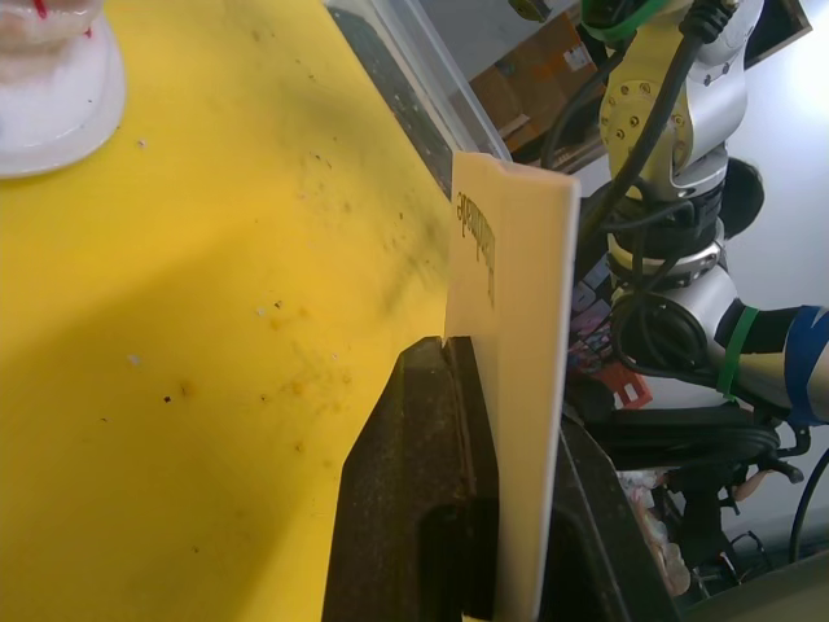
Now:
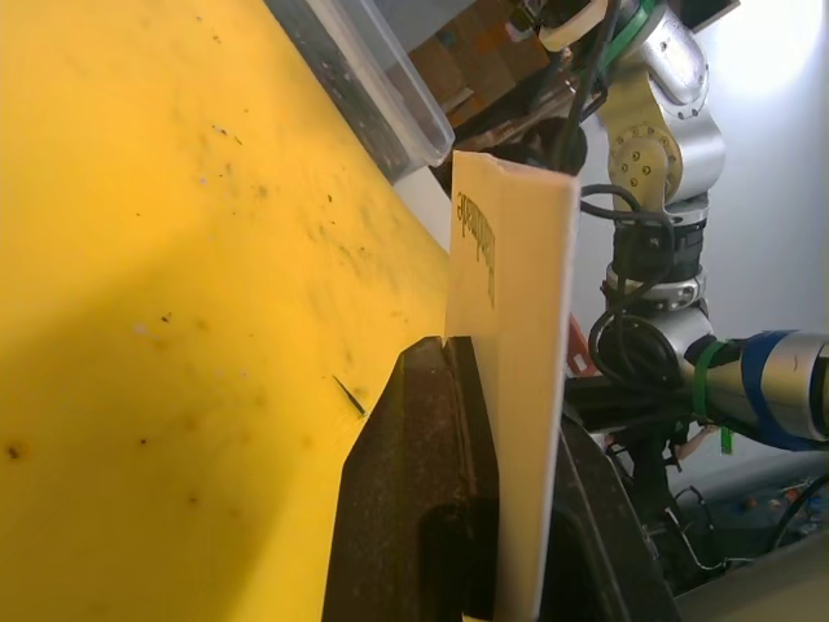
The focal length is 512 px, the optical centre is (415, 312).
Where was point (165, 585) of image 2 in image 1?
[280, 507]
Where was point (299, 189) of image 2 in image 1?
[376, 207]
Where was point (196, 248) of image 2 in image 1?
[298, 251]
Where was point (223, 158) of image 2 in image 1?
[317, 179]
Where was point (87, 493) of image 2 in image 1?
[229, 428]
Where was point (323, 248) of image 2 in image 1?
[395, 258]
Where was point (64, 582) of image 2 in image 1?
[217, 488]
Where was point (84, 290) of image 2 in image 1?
[224, 279]
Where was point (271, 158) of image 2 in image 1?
[354, 180]
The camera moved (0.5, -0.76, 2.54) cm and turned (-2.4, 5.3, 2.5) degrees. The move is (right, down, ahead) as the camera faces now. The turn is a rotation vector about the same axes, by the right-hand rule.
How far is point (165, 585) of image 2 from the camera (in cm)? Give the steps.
Match in image 1: (280, 507)
Lens distortion: small
Without the rotation = (280, 507) rotated by (2.4, -5.3, -2.5) degrees = (239, 495)
Shift in y = 495 − 585 = -90 px
Pixels from centre = 495 − 312 = 183 px
Depth = (focal length × move down − pixels from centre × move ahead) / shift = (512 × (-0.76) − 183 × 2.54) / (-90) = (-389.12 − 464.82) / (-90) = -853.94 / (-90) = 9.5 cm
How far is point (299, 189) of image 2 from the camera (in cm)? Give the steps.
Match in image 1: (376, 207)
Lens distortion: small
Without the rotation = (376, 207) rotated by (2.4, -5.3, -2.5) degrees = (322, 186)
Shift in x = 322 − 299 = 23 px
Pixels from centre = 322 − 415 = -93 px
Depth = (focal length × move right − pixels from centre × move ahead) / shift = (512 × 0.5 − (-93) × 2.54) / 23 = (256 − (-236.22)) / 23 = 492.22 / 23 = 21.4 cm
